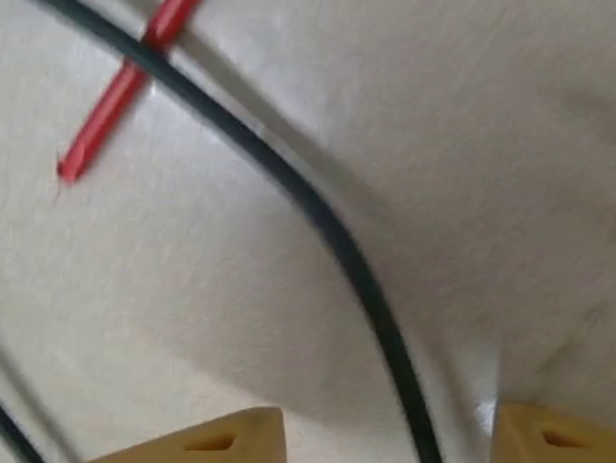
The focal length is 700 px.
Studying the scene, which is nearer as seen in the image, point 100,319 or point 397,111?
point 397,111

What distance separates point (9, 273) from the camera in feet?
0.37

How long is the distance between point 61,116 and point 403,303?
0.168 ft

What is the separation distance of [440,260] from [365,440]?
1.29 inches

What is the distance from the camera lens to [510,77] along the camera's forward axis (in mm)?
73

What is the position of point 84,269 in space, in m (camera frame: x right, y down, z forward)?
(-0.032, 0.005, 0.106)

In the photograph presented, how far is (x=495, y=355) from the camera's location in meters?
0.09

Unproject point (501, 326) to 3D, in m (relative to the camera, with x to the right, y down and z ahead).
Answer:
(0.024, 0.012, 0.087)

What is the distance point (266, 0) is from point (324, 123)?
0.051 feet

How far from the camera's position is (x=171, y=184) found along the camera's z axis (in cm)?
9.4

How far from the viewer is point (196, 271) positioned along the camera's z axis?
0.327ft

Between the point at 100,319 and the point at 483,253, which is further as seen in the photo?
the point at 100,319

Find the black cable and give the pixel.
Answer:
(282, 168)

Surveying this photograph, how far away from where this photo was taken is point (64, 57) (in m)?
0.09

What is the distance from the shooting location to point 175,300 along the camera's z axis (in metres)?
0.10

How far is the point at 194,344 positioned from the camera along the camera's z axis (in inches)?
4.17

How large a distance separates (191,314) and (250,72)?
38mm
